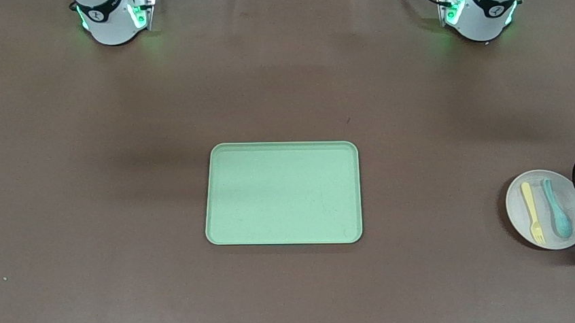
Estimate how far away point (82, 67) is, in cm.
128.2
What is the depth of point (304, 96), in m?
1.23
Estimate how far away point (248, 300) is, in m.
1.04
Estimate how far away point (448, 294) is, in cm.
103.9
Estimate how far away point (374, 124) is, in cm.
119.7
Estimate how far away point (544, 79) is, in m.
1.23
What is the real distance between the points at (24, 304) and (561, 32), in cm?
159.7
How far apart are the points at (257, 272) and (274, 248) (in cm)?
6.8
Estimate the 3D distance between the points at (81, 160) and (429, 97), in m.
0.95
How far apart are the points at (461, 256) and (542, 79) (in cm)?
56.3
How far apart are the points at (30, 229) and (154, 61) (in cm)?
55.5
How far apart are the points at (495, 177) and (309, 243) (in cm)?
50.4
